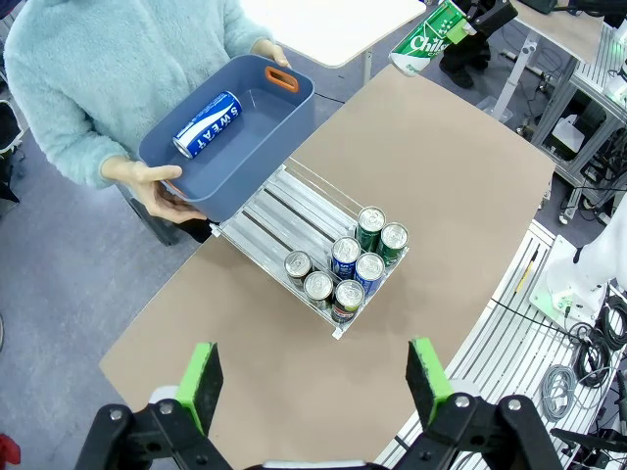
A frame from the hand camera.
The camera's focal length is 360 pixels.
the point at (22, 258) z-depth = 1.76 m
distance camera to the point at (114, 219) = 1.85 m
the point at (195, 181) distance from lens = 0.59 m
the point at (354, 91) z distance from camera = 2.17 m
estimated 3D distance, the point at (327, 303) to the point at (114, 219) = 1.69 m
